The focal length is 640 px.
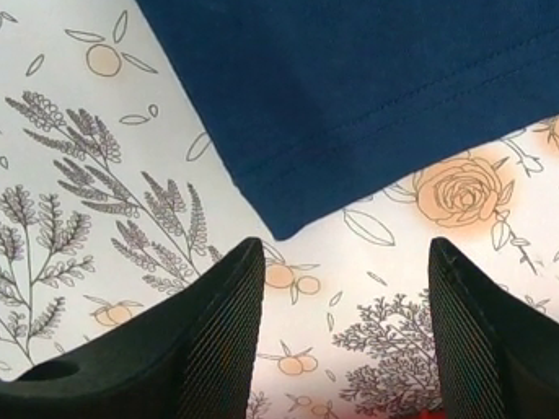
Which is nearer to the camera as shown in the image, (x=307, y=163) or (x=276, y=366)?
(x=307, y=163)

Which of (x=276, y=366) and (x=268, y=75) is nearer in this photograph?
(x=268, y=75)

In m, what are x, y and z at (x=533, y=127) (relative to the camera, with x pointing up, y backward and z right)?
(0.023, -0.175, 0.072)

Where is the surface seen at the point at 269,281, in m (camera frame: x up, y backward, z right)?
(-0.024, -0.221, -0.003)

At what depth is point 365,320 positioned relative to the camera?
0.755ft

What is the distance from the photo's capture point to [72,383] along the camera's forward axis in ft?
0.236

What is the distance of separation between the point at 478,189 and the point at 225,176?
0.076 meters

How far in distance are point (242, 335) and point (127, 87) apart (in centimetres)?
8.7

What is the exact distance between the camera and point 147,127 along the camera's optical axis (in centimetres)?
18.6

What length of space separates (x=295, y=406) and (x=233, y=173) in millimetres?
119

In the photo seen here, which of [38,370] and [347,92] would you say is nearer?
[38,370]

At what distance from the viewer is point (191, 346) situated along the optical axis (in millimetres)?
88

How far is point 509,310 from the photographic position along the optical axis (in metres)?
0.097

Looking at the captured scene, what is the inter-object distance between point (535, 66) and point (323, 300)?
0.108 meters

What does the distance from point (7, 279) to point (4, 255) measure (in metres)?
0.011

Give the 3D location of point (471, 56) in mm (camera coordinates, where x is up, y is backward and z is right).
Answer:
(40, -160, 50)

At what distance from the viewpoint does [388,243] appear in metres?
0.206

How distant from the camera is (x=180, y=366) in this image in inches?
3.23

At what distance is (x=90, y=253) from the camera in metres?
0.219

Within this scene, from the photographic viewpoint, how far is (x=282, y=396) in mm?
262

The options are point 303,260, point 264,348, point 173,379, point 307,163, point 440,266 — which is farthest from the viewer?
point 264,348

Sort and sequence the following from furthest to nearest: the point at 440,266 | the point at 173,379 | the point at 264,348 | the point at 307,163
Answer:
the point at 264,348 > the point at 307,163 > the point at 440,266 > the point at 173,379

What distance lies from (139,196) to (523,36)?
0.397ft
